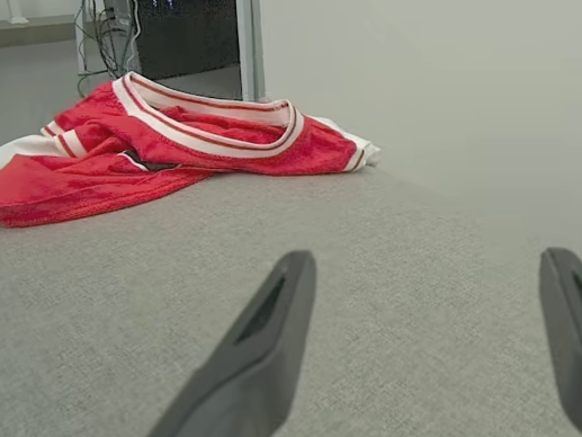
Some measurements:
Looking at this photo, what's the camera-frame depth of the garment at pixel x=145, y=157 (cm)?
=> 48.3 cm.
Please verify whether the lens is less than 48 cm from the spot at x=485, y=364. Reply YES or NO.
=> YES.
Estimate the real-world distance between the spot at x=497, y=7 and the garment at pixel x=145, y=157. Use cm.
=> 50.0 cm.
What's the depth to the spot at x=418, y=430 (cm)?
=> 22.1 cm.
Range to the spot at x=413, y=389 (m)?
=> 0.242 m.
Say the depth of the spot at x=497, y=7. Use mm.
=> 703 mm.
